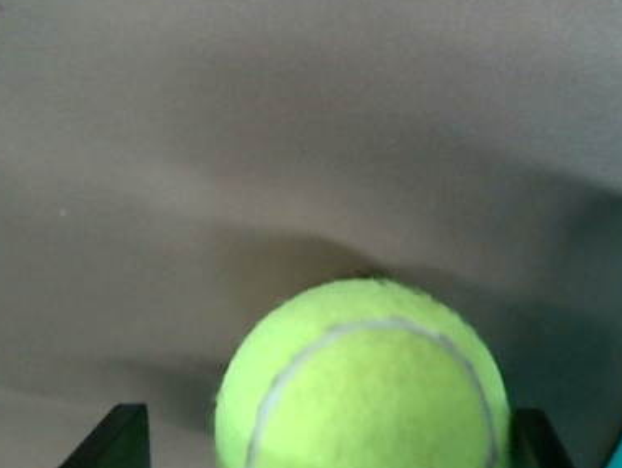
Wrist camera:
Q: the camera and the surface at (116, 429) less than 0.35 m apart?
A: yes
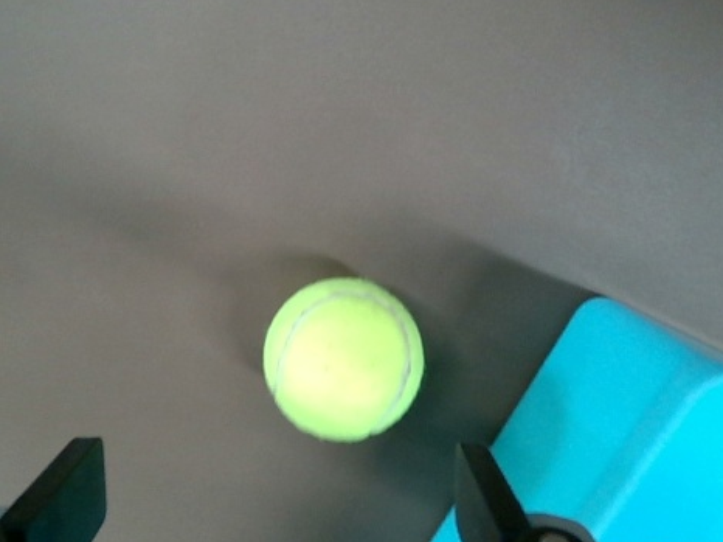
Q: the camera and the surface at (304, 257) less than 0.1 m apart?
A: no
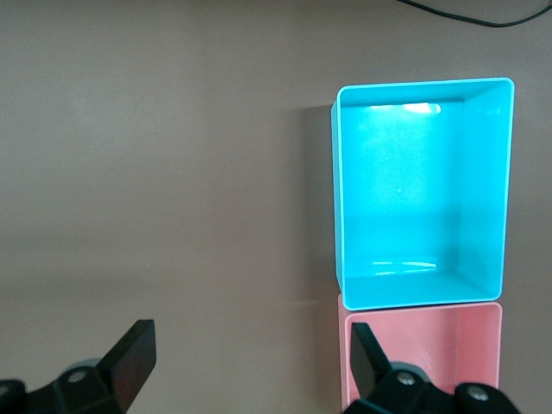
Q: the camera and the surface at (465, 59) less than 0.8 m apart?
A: yes
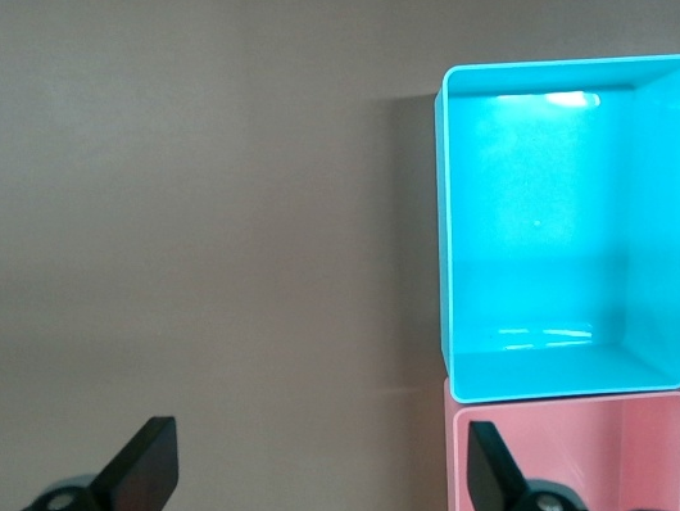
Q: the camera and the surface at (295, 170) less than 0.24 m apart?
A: no
